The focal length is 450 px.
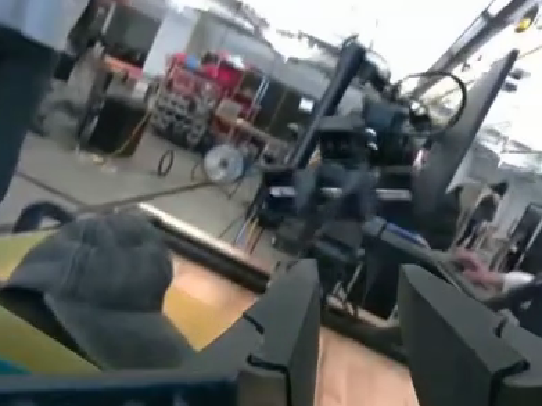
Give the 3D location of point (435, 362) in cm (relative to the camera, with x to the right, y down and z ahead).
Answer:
(3.0, 2.9, 7.8)

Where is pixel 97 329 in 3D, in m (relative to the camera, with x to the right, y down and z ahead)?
(-0.144, 0.106, 0.395)

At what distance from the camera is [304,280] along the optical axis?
9.2cm

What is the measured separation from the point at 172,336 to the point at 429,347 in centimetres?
39.6

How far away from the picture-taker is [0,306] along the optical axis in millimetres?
383

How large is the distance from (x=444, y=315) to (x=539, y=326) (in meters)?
0.74

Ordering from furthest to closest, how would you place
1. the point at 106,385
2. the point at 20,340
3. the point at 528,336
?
the point at 20,340, the point at 528,336, the point at 106,385

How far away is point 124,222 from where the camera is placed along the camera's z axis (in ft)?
1.66

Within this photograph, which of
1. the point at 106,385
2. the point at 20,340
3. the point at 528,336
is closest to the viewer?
the point at 106,385

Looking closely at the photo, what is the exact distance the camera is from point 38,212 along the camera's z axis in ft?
2.33

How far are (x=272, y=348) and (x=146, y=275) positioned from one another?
0.42 m

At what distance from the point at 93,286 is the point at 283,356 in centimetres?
39.3

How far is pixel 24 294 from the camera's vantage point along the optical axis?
405mm

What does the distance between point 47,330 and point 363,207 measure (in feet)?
1.08

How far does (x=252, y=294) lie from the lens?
32.47 inches

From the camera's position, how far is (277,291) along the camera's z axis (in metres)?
0.09

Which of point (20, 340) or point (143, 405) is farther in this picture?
point (20, 340)

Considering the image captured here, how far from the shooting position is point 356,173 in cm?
53.2

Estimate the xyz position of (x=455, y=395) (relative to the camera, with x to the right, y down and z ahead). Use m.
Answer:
(0.030, 0.031, 0.070)

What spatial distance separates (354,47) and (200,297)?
738 millimetres

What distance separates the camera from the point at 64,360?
0.37 m

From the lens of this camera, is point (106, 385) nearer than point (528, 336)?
Yes
